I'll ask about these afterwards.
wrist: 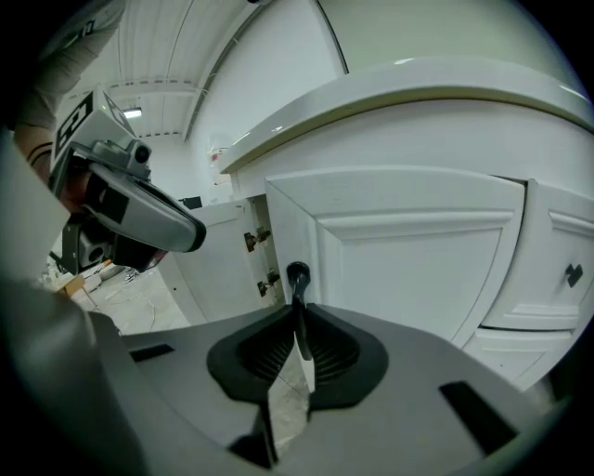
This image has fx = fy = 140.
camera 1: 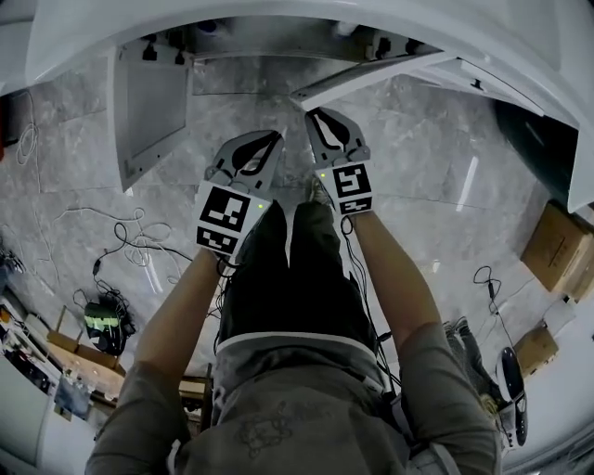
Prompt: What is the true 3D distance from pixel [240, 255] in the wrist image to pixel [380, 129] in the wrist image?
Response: 43.8 cm

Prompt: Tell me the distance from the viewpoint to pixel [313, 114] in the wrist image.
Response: 16.1 cm

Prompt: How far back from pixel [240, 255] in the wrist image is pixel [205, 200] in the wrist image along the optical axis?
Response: 216.8 cm

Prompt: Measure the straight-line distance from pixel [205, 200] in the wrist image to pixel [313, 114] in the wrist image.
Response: 318.1 cm

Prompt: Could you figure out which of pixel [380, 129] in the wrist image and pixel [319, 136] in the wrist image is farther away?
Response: Pixel [319, 136] in the wrist image

